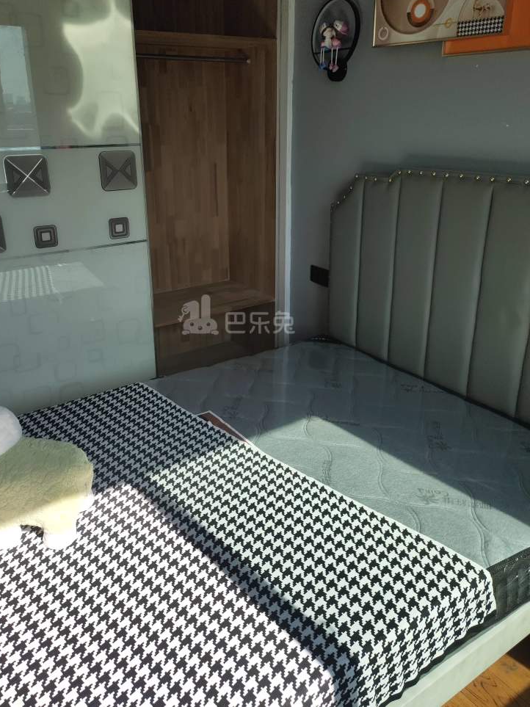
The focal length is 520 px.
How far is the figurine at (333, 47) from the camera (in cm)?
236.1
